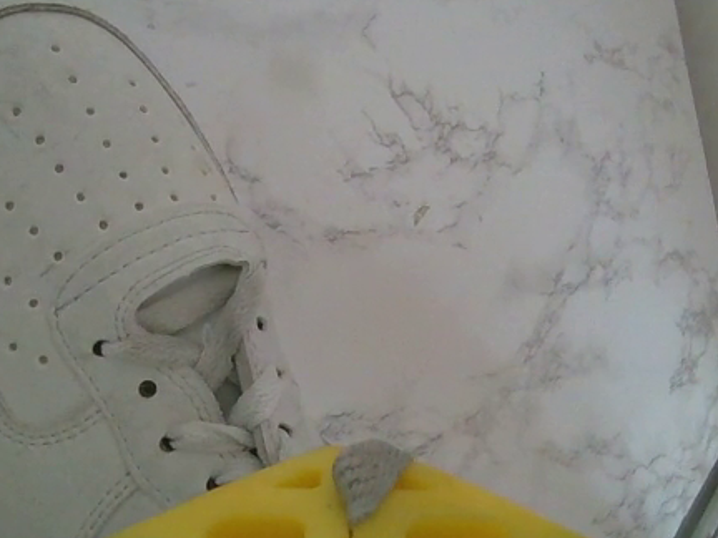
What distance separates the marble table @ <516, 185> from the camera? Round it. 0.37 m
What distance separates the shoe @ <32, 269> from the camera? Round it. 0.14 m
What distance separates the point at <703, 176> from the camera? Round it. 0.60 m
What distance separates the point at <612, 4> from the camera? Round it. 0.49 m
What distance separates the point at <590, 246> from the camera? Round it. 0.43 m
